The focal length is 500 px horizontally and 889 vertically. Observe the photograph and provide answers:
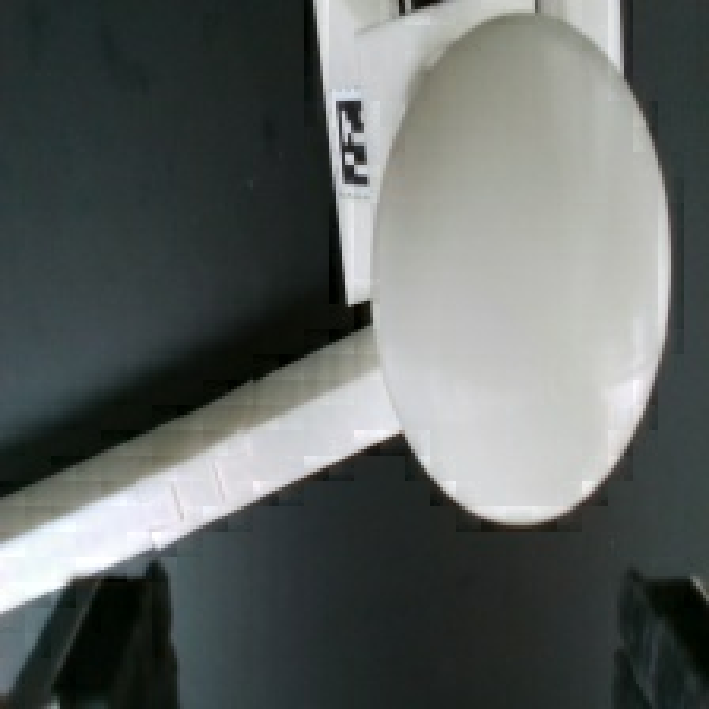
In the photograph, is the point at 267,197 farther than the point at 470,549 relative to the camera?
No

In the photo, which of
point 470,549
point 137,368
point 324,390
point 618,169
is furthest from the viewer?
point 470,549

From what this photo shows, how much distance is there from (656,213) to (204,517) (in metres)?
0.194

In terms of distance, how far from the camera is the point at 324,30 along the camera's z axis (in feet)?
0.678

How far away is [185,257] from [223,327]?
0.025 meters

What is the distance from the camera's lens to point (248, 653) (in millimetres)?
291

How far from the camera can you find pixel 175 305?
24.1cm

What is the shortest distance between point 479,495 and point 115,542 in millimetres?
187

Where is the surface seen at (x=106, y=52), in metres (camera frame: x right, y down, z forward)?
(-0.108, -0.071, 0.214)

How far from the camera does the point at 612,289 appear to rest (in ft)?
0.336

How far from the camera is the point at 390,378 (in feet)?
0.362

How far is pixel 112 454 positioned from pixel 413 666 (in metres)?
0.179

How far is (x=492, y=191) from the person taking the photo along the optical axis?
0.333 feet

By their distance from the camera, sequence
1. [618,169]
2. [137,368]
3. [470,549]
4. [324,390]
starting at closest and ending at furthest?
[618,169], [324,390], [137,368], [470,549]

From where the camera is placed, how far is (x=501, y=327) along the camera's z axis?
0.103 meters

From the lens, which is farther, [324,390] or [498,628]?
[498,628]

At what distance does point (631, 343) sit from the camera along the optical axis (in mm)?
103

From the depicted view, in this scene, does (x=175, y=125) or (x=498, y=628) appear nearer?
(x=175, y=125)

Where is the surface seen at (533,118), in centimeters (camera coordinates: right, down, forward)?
(3.5, -2.6, 10.1)

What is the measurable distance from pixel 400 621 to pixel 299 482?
7.8 cm

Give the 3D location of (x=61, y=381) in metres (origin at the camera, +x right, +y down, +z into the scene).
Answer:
(-0.147, 0.009, 0.248)

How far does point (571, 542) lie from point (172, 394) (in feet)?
0.719

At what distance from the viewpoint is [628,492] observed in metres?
0.274
